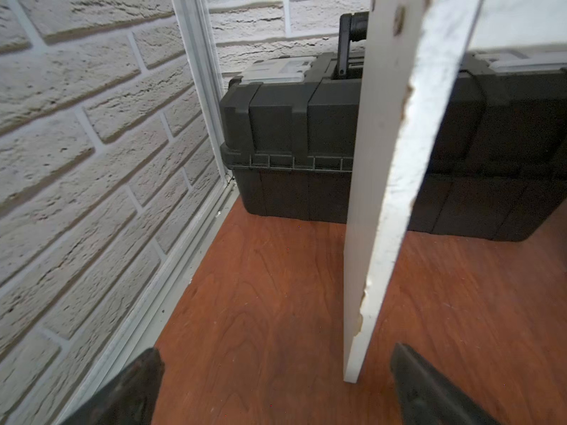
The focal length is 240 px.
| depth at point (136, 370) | 0.072 m |
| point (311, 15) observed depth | 0.384 m |
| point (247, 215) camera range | 0.401 m |
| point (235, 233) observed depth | 0.375 m |
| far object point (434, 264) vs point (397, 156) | point (434, 264) |
